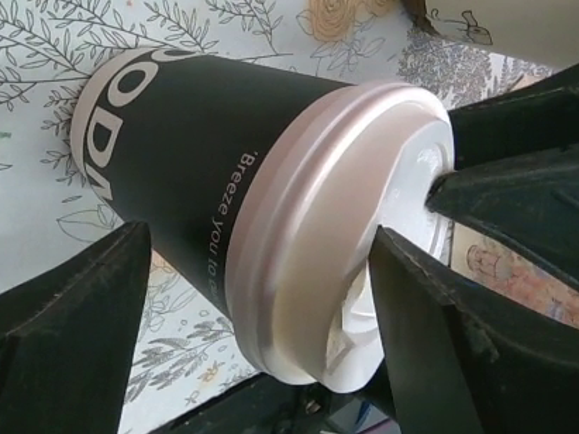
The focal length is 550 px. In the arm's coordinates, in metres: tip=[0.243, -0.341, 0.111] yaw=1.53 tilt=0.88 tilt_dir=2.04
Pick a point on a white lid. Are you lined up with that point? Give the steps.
White lid: pixel (354, 166)
Where the gripper would land if lowered straight down: (258, 238)
Gap right in the image ~ 0.010 m
Gap up in the image ~ 0.025 m
Image right, in the arm's axes = (cos(yaw), sin(yaw)) = (cos(1.53), sin(1.53)) = (0.041, 0.999)
Image up, in the arm's axes = (-sin(yaw), cos(yaw)) = (-0.999, 0.041)
Move = gap right * image right + gap up * image up = 0.010 * (0.041, 0.999) + 0.025 * (-0.999, 0.041) = (-0.025, 0.011) m
New position = tip + move = (0.243, -0.341) + (-0.025, 0.011) = (0.218, -0.330) m
Distance to move = sqrt((-0.025)**2 + 0.011**2) = 0.027 m
Lined up (within 0.02 m)? 0.027 >= 0.02, so no
